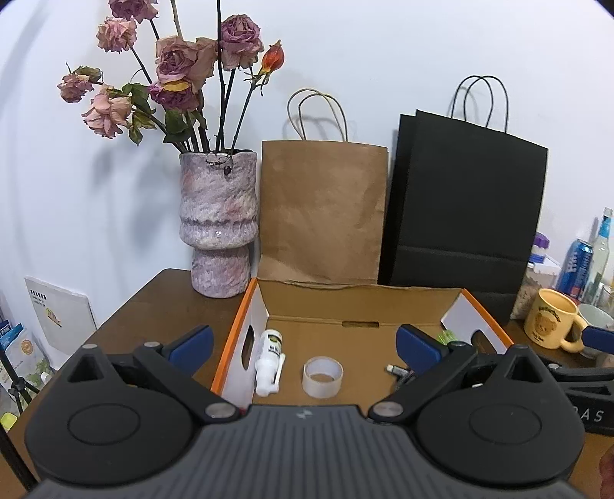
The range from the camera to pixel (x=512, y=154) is 33.5 cm.
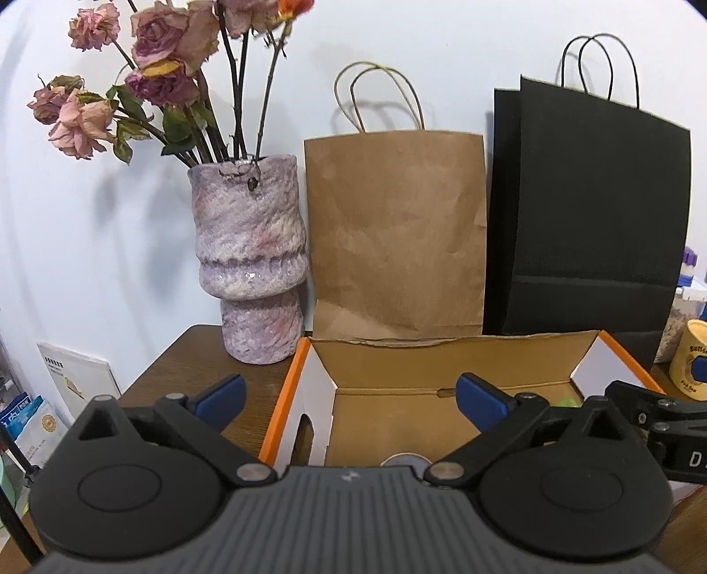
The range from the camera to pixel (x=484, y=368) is 31.8 cm.
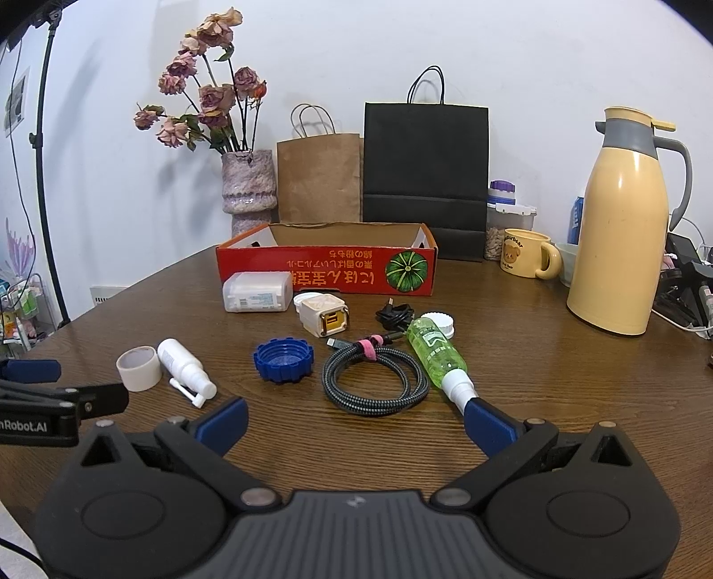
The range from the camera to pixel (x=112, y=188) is 86.5 cm.
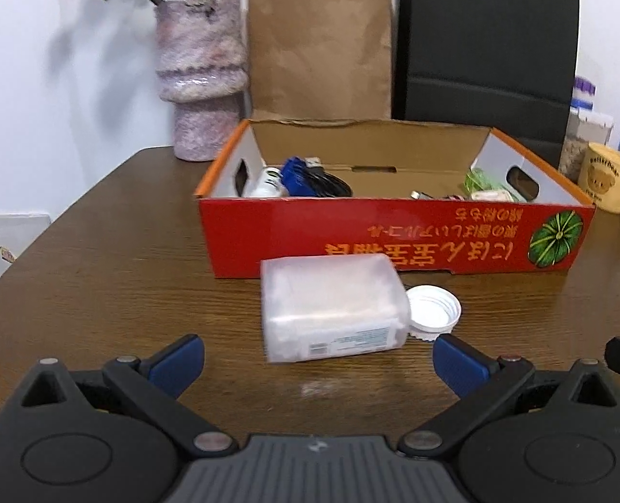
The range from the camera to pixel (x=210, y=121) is 47.0 cm.
